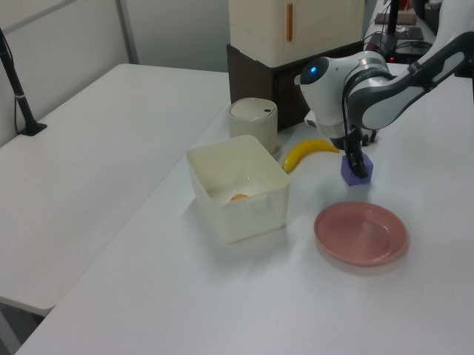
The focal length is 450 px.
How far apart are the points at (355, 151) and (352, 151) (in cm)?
1.1
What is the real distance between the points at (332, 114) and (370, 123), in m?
0.115
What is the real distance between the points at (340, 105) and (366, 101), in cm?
10.8
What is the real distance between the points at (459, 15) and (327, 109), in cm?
29.4
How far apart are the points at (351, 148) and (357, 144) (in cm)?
1.6
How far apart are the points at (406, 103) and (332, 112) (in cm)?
16.1
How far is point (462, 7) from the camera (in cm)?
79.2
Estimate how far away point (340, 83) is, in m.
0.933
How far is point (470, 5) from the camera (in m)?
0.785
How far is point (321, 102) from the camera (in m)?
0.943
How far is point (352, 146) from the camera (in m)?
1.055
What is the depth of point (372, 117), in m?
0.862
